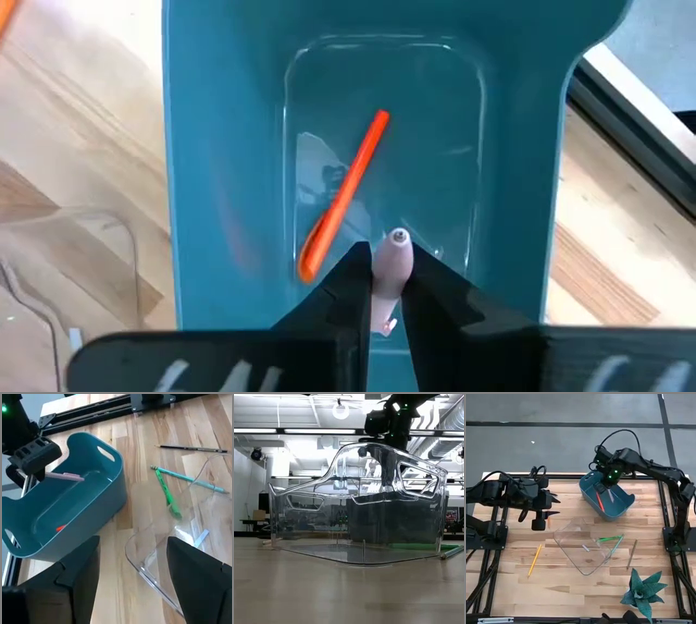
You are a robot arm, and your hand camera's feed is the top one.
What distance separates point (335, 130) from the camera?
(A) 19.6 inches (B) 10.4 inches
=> B
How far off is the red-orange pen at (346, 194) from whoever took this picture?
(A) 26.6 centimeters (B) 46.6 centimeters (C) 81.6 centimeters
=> A
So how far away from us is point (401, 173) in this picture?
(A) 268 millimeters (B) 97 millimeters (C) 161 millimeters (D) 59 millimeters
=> A
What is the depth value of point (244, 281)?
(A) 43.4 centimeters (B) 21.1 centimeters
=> B
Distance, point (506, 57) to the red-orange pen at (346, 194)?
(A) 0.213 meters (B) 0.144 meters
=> B
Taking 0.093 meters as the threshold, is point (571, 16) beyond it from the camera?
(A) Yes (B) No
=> A
